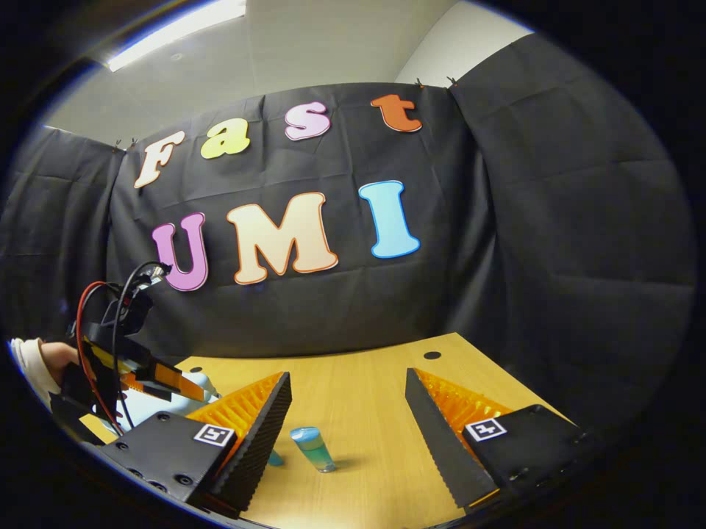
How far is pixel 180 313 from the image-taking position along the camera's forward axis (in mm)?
791

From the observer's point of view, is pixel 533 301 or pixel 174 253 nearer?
pixel 533 301

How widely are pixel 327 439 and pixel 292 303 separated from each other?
542 millimetres

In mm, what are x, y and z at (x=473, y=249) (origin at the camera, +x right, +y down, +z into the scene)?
(458, -68, 817)

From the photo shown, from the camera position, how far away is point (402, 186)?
2.767 feet

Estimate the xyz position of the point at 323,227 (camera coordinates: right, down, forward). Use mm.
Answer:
(-102, -150, 829)

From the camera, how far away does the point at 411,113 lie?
35.06 inches

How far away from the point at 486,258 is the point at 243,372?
3.381 feet

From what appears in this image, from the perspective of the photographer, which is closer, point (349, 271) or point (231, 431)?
point (231, 431)

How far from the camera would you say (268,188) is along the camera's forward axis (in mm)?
831

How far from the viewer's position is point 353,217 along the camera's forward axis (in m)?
0.834

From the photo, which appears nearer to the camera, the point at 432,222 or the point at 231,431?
the point at 231,431

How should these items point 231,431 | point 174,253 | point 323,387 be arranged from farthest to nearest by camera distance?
point 174,253, point 323,387, point 231,431

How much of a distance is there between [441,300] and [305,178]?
729 mm

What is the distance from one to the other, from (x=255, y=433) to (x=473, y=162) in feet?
3.637

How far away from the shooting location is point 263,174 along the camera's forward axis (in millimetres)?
837

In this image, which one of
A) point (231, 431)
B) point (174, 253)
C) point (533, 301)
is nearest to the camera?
point (231, 431)

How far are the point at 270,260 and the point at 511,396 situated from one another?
2.806 feet

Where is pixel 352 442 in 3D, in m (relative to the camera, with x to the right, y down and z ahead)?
(0.003, 0.400, 0.344)

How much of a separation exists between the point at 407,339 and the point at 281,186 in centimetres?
80.8

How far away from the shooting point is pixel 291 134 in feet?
2.828

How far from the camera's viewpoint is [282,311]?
31.85 inches

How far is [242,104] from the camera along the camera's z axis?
2.766 feet
